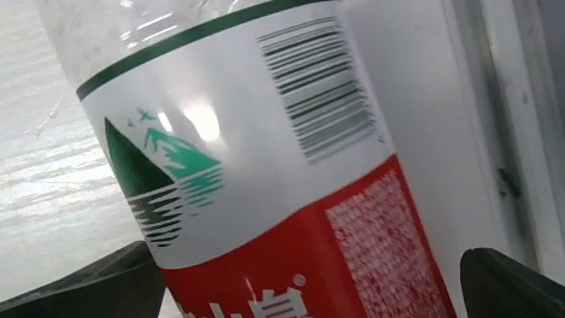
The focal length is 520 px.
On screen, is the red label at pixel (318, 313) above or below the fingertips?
below

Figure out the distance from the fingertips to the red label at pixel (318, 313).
4.9 centimeters

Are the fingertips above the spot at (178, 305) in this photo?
yes

